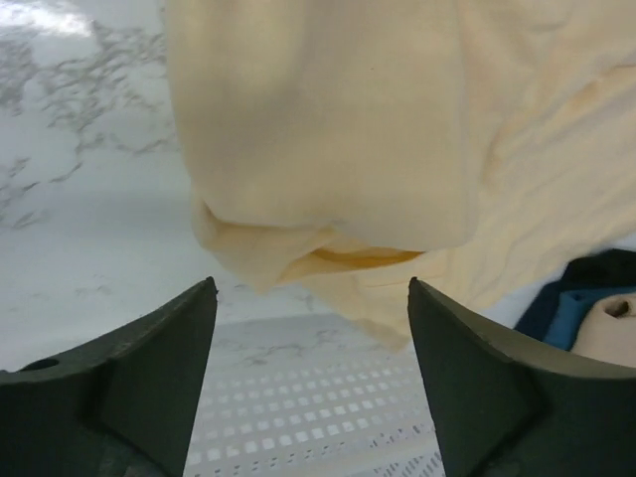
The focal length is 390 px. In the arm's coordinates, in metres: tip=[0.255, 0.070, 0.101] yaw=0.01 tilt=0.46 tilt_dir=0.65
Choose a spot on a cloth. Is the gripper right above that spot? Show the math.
Cloth: at (487, 111)
Spot straight below the gripper: (271, 224)
Gap right in the image ≈ 0.147 m
Gap up in the image ≈ 0.033 m
Image right, in the arm's axes = (cos(yaw), sin(yaw)) = (cos(0.01), sin(0.01)) = (1.000, 0.010)
Image up, in the arm's axes = (-sin(yaw), cos(yaw)) = (-0.010, 1.000)
Move = gap right × image right + gap up × image up = 0.147 × (1.000, 0.010) + 0.033 × (-0.010, 1.000) = (0.147, 0.034) m
Target = tip + move = (0.255, 0.070) + (0.147, 0.034) = (0.402, 0.104) m
Distance to move = √(0.147² + 0.034²) = 0.151 m
Lined up (within 0.02 m)? 0.151 ≥ 0.02, so no
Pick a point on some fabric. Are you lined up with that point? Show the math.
Fabric: at (608, 268)
Spot straight below the gripper: (271, 224)
Gap right in the image ≈ 0.323 m
Gap up in the image ≈ -0.126 m
Image right, in the arm's axes = (cos(yaw), sin(yaw)) = (cos(0.01), sin(0.01)) = (1.000, 0.010)
Image up, in the arm's axes = (-sin(yaw), cos(yaw)) = (-0.010, 1.000)
Move = gap right × image right + gap up × image up = 0.323 × (1.000, 0.010) + (-0.126) × (-0.010, 1.000) = (0.324, -0.123) m
Target = tip + move = (0.255, 0.070) + (0.324, -0.123) = (0.579, -0.053) m
Distance to move = √(0.324² + (-0.123)²) = 0.347 m
Lined up (within 0.02 m)? 0.347 ≥ 0.02, so no
